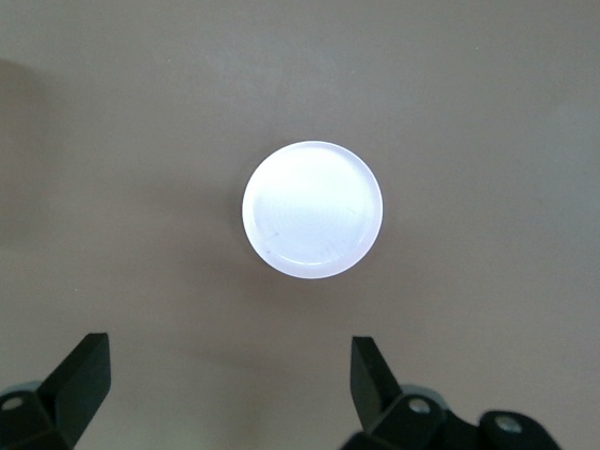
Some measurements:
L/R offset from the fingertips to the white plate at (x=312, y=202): Right: 8 cm
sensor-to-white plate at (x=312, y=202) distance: 56 cm
